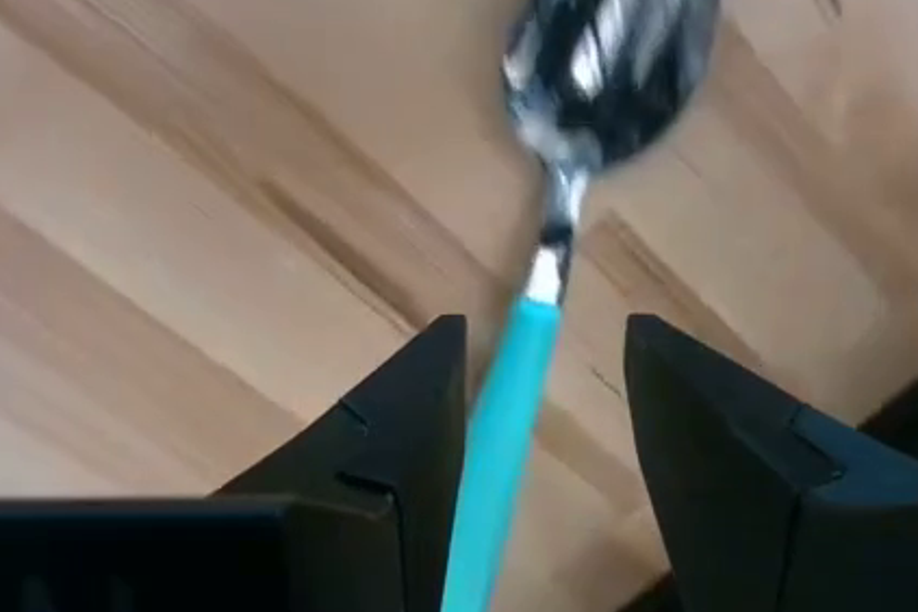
What's the planar correction from the current tool axis to the silver-headed spoon near (597, 31)? Answer in metres. Answer in JSON. Count right and up as positive.
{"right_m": 0.008, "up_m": 0.045}
